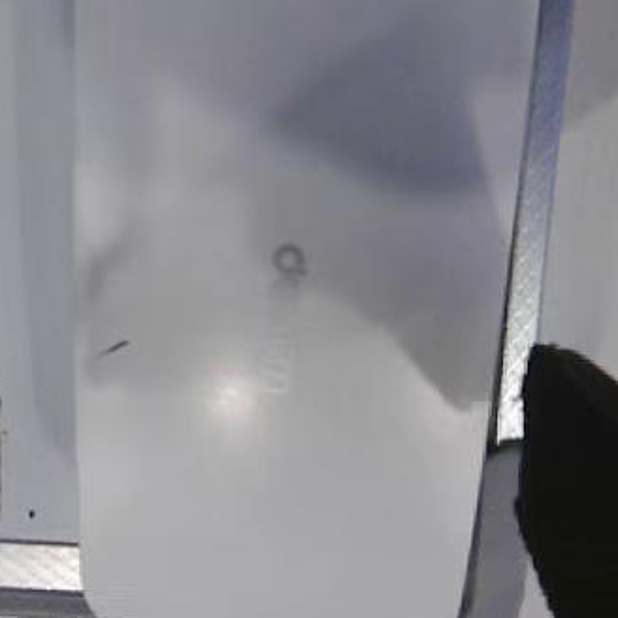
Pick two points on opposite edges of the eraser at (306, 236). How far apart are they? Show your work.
Actual size: about 6.2 cm
Opposite edges: (75, 224), (507, 247)
Size in pixels = sqrt((507 - 75)^2 + (247 - 224)^2) = 433 px
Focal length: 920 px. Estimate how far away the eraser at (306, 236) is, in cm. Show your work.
Distance = focal length * actual size / size in pixels = 920 * 6.2 / 433 = 13.2 cm
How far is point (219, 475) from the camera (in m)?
0.14
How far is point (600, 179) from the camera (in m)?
0.17
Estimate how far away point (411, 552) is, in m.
0.14
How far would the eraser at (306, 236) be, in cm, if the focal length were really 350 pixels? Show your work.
Distance = focal length * actual size / size in pixels = 350 * 6.2 / 433 = 5.0 cm
